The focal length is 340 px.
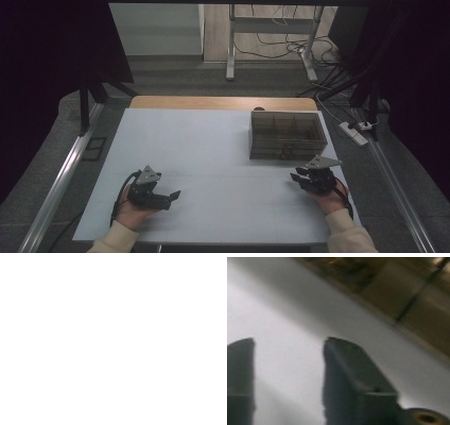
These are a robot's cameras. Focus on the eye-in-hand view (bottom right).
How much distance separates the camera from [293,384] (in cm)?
13.5

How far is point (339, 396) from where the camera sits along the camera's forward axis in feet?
0.29

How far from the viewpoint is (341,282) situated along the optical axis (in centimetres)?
16.0

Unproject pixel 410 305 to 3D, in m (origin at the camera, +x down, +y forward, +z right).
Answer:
(-0.015, 0.149, 0.029)

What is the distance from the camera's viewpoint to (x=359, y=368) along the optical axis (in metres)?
0.09

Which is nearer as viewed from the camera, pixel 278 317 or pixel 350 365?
pixel 350 365

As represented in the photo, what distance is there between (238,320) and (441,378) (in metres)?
0.09

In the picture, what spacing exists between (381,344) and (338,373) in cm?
6.8

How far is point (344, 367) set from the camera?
87 mm

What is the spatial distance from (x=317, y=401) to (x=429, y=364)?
0.05m

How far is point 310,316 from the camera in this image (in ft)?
0.50

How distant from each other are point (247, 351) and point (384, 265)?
7.5 centimetres

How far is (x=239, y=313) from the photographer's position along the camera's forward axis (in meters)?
0.14

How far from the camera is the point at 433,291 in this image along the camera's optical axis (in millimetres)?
139

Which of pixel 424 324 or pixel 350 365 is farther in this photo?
pixel 424 324

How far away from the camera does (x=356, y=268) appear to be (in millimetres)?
151

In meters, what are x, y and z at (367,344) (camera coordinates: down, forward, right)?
(0.001, 0.154, 0.012)

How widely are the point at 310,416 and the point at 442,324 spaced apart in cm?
6.5

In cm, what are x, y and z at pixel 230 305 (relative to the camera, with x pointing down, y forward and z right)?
(-1.6, 14.5, -4.8)

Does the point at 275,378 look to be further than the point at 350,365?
Yes

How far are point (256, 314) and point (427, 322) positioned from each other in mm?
72
